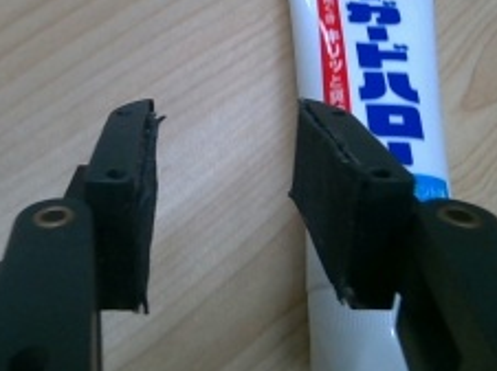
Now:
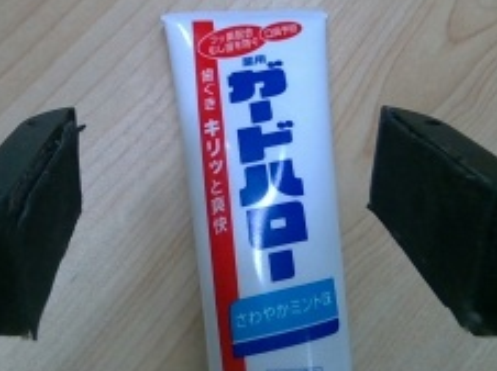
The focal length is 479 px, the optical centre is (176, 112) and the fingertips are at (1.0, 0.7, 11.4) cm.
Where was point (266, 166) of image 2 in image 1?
[384, 74]
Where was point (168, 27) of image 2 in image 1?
out of view
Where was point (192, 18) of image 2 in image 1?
out of view
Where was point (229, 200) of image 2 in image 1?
[348, 93]
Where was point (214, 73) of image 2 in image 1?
out of view
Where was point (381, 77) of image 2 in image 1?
[480, 46]
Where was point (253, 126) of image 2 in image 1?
[371, 43]
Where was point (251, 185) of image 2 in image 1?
[370, 86]
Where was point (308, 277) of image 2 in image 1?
[425, 170]
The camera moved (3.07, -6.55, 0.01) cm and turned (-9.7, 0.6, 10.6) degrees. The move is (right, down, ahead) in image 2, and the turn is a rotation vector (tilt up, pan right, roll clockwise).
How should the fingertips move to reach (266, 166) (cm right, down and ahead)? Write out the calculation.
In image 1: (384, 74)
Lens distortion: small
With the camera's turn undone = (384, 74) rotated by (9.7, -0.6, -10.6) degrees = (367, -48)
Shift in y = -48 − 166 = -214 px
Pixels from centre = -48 − 112 = -160 px
Depth = (focal length × move down − pixels from centre × move ahead) / shift = (479 × (-6.55) − (-160) × 0.01) / (-214) = (-3137.45 − (-1.6)) / (-214) = -3135.85 / (-214) = 14.7 cm
Right of the camera = (x − centre x) × depth / focal length = (266 − 176) × 14.7 / 479 = 2.8 cm
Down from the camera = (y − centre y) × depth / focal length = (166 − 112) × 14.7 / 479 = 1.7 cm
From the fingertips = (right, down, depth) − fingertips = (2.8, 1.7, 14.7) − (1.0, 0.7, 11.4) = (1.8, 1.0, 3.3) cm
Would closing now pinch that exact spot? no
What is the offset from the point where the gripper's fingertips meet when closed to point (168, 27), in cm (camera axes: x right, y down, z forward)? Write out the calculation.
In image 1: out of view, so can't triangulate
Depth ≈ 17.3 cm
Right of the camera = (x − centre x) × depth / focal length = (168 − 176) × 17.3 / 479 = -0.3 cm
Down from the camera = (y − centre y) × depth / focal length = (27 − 112) × 17.3 / 479 = -3.1 cm
From the fingertips = (right, down, depth) − fingertips = (-0.3, -3.1, 17.3) − (1.0, 0.7, 11.4) = (-1.3, -3.8, 5.9) cm
Would closing now pinch that exact spot? no
